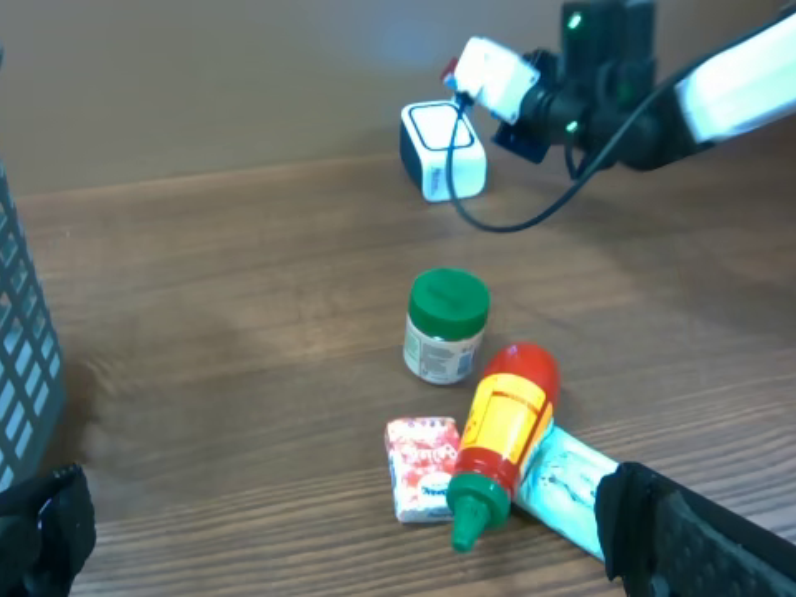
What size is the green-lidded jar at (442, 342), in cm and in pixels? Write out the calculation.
Real size ≈ 10.1 cm
Edge pixels: (436, 383), (455, 269)
Apparent size = sqrt((455 - 436)^2 + (383 - 269)^2) = 116 px
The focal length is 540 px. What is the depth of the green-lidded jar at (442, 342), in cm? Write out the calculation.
Depth = focal length * real size / apparent size = 540 * 10.1 / 116 = 47.0 cm
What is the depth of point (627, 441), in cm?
43.6
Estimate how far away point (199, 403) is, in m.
0.466
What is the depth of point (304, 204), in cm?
70.1
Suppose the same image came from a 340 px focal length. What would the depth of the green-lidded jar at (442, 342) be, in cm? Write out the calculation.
Depth = focal length * real size / apparent size = 340 * 10.1 / 116 = 29.6 cm
